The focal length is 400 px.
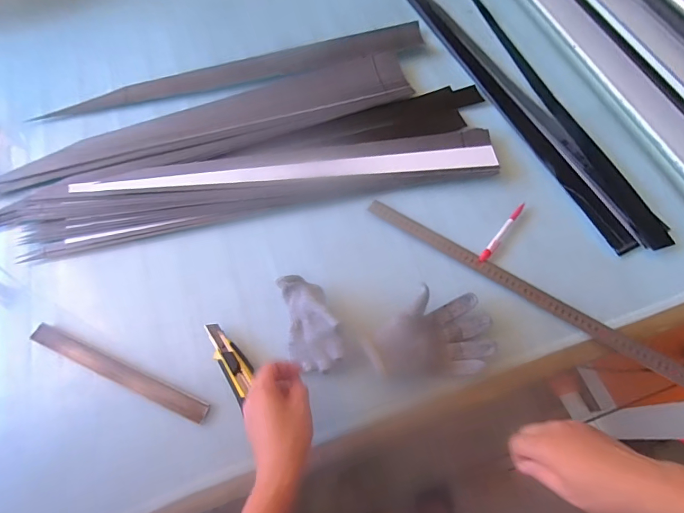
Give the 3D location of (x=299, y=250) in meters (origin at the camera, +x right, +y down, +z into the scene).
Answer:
(-0.070, -0.009, 0.657)

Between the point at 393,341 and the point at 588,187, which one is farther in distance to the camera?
the point at 588,187

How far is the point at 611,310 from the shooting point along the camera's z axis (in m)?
0.614

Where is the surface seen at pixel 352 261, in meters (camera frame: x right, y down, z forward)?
(0.017, 0.007, 0.646)

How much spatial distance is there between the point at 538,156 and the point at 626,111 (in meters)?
0.242

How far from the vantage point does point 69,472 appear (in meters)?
0.571

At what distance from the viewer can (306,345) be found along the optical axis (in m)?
0.557

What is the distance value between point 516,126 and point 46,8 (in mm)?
1182

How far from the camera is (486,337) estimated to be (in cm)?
57.5

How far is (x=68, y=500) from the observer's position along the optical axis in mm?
567

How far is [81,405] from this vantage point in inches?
22.75

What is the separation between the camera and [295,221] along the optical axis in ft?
2.244

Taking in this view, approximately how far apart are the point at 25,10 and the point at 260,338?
1.107 m

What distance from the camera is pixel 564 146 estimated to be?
72.2 centimetres

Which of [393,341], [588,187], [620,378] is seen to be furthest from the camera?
[620,378]

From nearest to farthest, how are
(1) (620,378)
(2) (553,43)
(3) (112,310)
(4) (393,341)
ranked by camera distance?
(4) (393,341) < (3) (112,310) < (2) (553,43) < (1) (620,378)

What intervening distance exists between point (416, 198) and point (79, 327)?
0.578 metres

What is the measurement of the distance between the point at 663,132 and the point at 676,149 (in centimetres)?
4.3

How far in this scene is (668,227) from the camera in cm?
64.7

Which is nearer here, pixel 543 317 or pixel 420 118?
pixel 543 317

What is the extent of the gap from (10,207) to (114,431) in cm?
42.5

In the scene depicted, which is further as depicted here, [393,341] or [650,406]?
[650,406]

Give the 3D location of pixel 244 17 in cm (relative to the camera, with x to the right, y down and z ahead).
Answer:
(-23.3, -57.0, 94.8)
